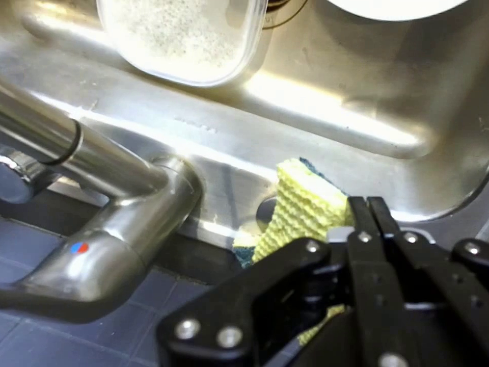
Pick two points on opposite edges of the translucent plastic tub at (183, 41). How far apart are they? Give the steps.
Physical size: about 14.0 cm
Edges: (113, 43), (257, 43)
Size in the image = 257 - 113 = 144 px
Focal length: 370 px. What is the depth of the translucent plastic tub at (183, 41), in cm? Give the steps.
Depth = focal length * physical size / size in the image = 370 * 14.0 / 144 = 36.0 cm
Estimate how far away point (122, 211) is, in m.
0.257
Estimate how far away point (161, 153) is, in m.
0.317
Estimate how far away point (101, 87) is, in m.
0.347
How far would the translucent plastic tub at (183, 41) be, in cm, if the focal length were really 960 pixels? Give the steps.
Depth = focal length * physical size / size in the image = 960 * 14.0 / 144 = 93.3 cm
